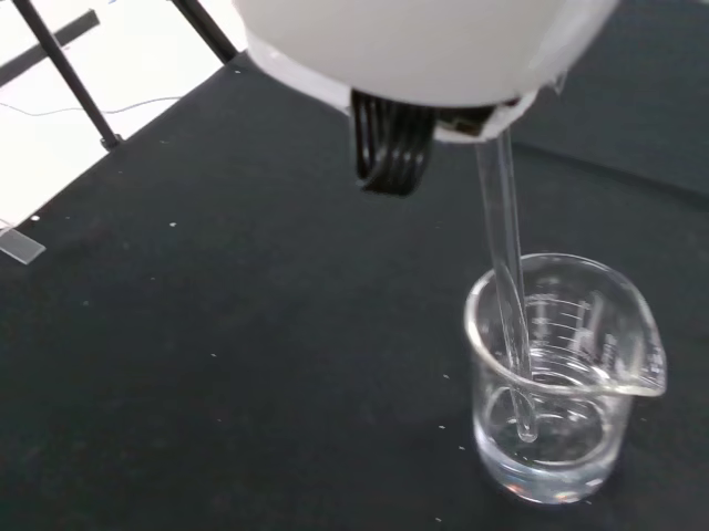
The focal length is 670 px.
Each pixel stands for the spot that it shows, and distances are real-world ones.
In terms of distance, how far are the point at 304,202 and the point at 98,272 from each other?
5.66 inches

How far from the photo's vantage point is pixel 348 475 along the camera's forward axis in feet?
1.084

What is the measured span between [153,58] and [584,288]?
2045 millimetres

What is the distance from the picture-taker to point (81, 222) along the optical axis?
1.596ft

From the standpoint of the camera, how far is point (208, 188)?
1.612ft

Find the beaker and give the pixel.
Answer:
(563, 381)

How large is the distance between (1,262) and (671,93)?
48.6 cm

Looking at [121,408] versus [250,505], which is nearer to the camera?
[250,505]

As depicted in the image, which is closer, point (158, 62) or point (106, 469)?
point (106, 469)

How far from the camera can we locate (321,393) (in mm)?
363

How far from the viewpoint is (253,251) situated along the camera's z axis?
442 mm

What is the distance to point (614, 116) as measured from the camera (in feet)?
1.578

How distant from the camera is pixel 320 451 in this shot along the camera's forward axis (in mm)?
341

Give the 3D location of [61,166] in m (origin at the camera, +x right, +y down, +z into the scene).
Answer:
(-0.770, -0.261, 1.776)

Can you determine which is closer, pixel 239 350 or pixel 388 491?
pixel 388 491

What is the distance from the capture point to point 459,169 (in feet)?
1.530

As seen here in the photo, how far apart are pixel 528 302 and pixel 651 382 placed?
66 mm

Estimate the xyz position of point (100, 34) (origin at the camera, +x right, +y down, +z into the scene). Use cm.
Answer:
(-84.0, -75.9, 222.9)
